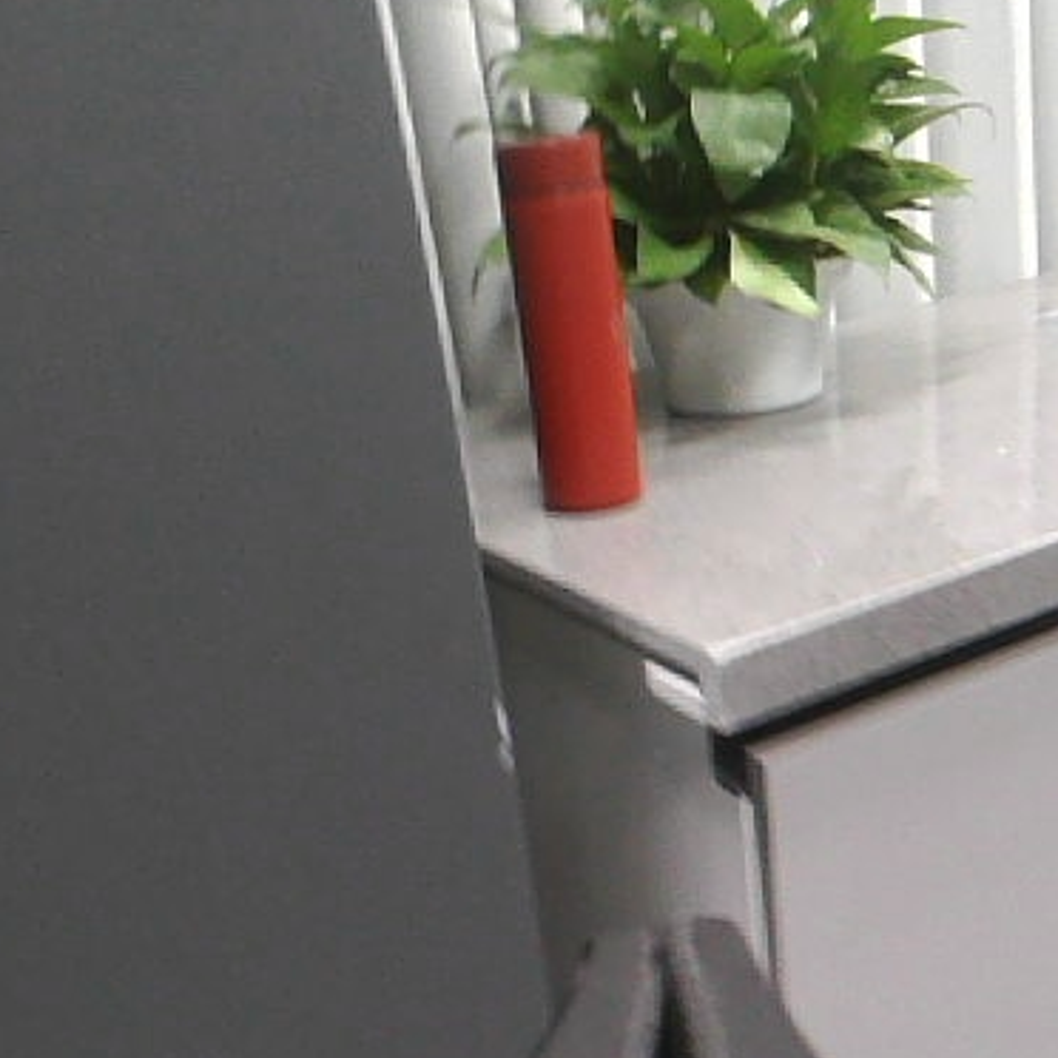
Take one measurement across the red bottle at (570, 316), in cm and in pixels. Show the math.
Actual size ≈ 7.0 cm
Edges: (521, 324), (625, 309)
Size in the image = √((625 - 521)² + (324 - 309)²) = 105 px
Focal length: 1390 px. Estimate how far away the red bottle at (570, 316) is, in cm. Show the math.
Distance from the camera = focal length · actual size / size in the image = 1390 · 7.0 / 105 = 92.7 cm
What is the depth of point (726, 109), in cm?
100.4
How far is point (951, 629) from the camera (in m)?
0.785
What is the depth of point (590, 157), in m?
0.879
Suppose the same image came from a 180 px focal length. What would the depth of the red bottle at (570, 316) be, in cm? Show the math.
Distance from the camera = focal length · actual size / size in the image = 180 · 7.0 / 105 = 12.0 cm
